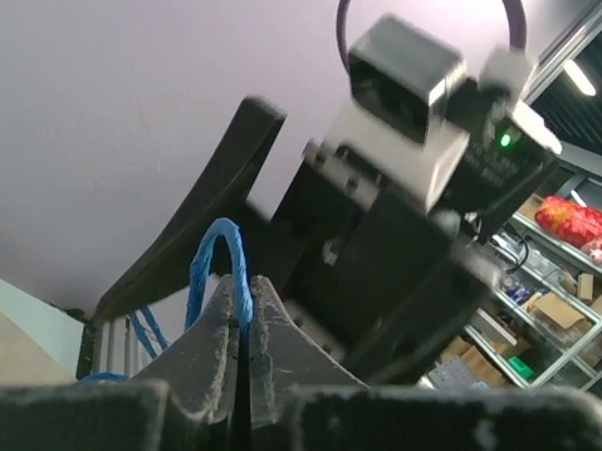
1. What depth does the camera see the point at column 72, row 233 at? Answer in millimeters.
It's roughly 799 mm from the lens.
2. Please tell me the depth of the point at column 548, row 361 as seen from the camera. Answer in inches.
Approximately 163.0 in.
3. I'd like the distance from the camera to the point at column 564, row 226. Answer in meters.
Roughly 4.289 m.
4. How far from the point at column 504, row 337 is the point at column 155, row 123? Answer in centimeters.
They're about 389.2 cm apart.
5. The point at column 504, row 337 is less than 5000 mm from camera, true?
yes
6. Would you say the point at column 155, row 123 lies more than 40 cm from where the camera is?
yes
